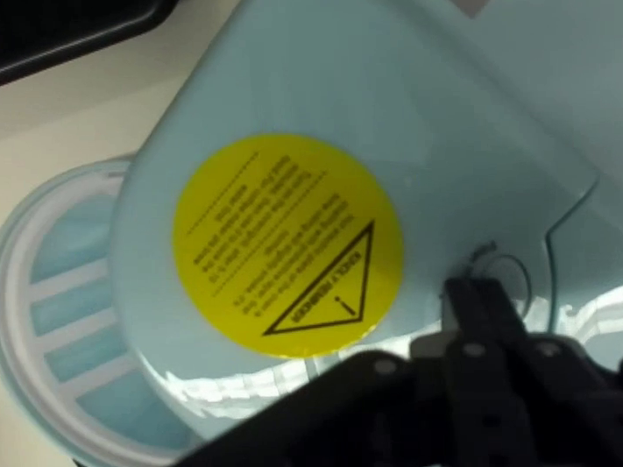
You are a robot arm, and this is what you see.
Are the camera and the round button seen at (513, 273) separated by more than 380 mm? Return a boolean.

false

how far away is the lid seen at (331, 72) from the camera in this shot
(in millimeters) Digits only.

161

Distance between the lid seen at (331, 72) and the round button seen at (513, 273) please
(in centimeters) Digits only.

7.0

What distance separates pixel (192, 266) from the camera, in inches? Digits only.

7.2

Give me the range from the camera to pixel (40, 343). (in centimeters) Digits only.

23.0

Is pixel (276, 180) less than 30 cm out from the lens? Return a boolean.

true

